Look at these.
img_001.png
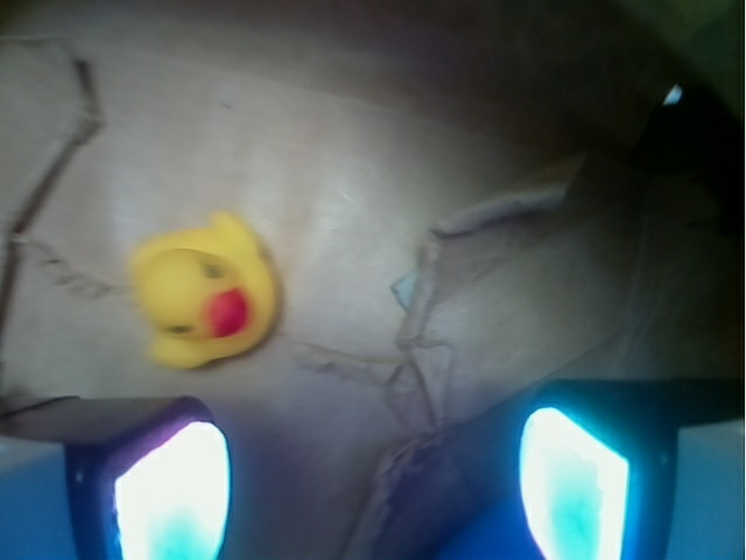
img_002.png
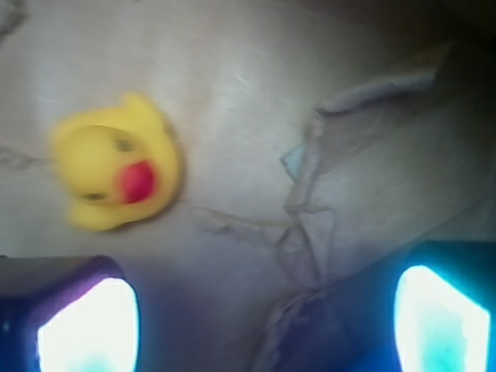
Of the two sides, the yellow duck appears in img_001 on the left.
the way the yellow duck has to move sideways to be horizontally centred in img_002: right.
